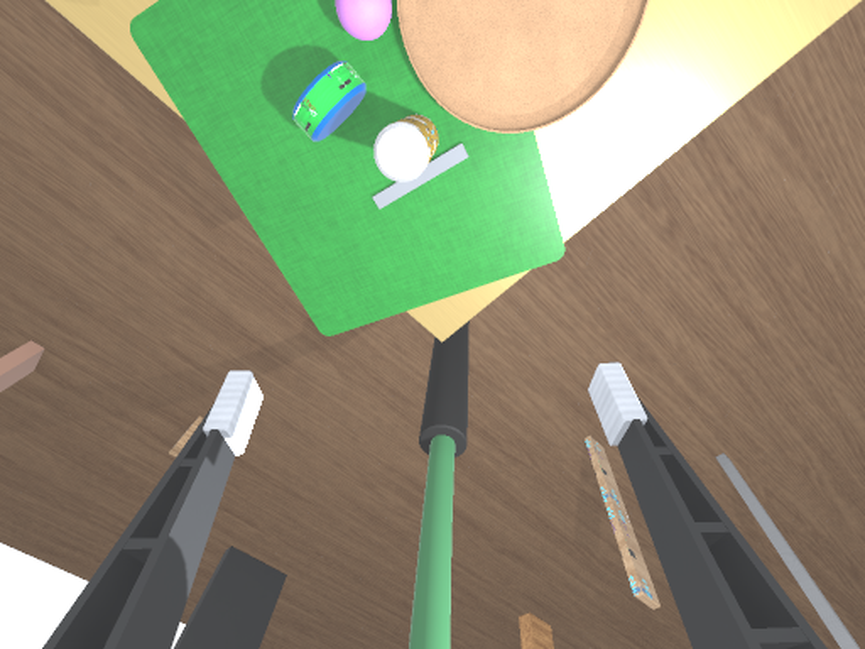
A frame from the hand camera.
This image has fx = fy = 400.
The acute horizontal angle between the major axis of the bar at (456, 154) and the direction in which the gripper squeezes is 30 deg.
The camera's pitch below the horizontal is 59 deg.
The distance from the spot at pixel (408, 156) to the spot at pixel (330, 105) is 10.7 centimeters.
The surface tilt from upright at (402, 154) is 90 deg.
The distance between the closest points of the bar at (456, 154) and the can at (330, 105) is 8.9 centimeters.
